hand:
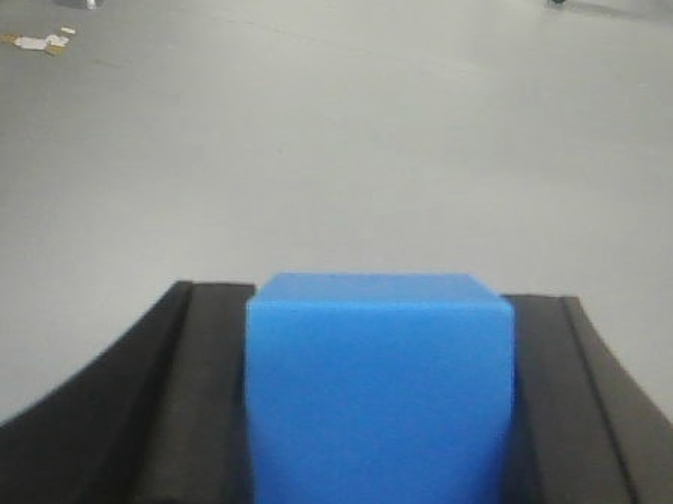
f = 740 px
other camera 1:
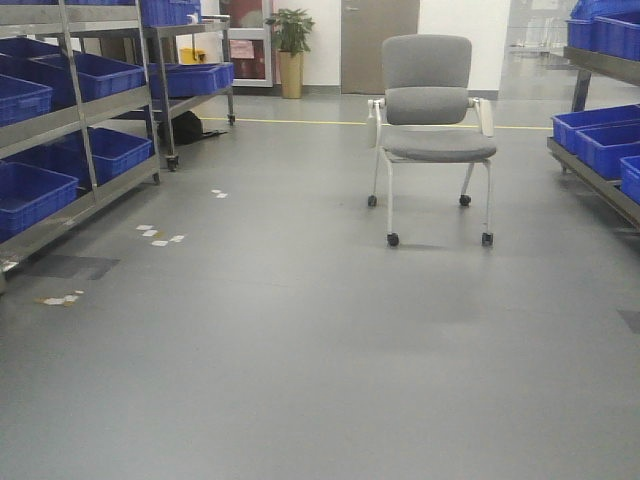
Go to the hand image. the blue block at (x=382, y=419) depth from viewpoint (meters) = 0.10
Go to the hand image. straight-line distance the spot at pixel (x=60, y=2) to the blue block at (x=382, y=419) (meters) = 1.91
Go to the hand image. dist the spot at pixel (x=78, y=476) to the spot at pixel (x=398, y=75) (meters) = 1.71
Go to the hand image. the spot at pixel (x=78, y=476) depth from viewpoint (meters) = 0.08
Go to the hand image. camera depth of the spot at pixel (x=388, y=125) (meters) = 1.60
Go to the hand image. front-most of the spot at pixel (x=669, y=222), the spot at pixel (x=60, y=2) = spot at pixel (x=669, y=222)
